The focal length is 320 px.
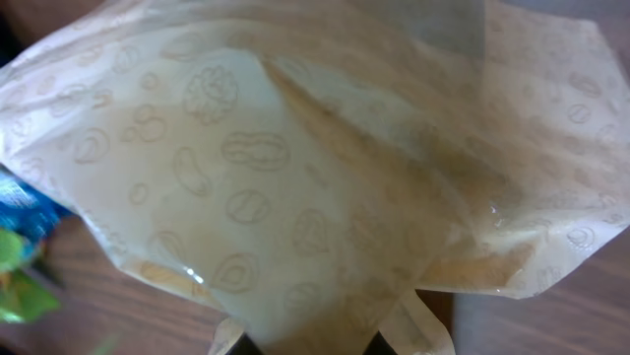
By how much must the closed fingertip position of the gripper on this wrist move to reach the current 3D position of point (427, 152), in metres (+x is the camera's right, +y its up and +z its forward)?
(0.035, 0.042, 0.002)

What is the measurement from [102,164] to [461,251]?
106 millimetres

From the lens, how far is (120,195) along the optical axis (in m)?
0.072

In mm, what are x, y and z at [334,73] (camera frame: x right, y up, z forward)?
(6, 29, 91)

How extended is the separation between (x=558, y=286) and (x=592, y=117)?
0.210 ft

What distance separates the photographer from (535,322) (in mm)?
123

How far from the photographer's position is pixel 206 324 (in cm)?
19.9

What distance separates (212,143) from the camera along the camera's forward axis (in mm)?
73

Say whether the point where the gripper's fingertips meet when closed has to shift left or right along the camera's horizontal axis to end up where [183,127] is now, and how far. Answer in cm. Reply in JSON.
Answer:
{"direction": "left", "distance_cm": 3.0}

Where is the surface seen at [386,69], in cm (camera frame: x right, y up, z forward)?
(2.2, 3.1, 9.4)

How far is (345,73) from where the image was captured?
9.2 centimetres

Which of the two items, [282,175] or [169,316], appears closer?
[282,175]

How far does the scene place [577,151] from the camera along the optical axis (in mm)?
89

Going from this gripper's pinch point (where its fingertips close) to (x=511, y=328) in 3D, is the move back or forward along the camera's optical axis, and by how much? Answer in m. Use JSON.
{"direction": "forward", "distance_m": 0.033}

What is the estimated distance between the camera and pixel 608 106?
0.278 feet

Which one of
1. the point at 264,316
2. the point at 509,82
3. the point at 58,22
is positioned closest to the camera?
the point at 264,316

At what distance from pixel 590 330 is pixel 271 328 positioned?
0.126 meters

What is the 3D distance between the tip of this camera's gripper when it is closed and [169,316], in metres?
0.158

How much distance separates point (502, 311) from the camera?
12.6 cm

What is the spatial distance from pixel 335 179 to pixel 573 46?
0.076 meters

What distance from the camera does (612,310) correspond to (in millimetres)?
111

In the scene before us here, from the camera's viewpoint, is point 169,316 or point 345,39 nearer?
point 345,39

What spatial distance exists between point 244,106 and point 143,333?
0.750 ft

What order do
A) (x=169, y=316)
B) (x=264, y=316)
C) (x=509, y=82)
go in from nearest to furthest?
(x=264, y=316) → (x=509, y=82) → (x=169, y=316)

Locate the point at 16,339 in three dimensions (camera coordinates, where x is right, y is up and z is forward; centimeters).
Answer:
(-29.7, -16.4, 31.9)

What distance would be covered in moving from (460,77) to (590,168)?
0.144 feet

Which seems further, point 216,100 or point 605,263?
point 605,263
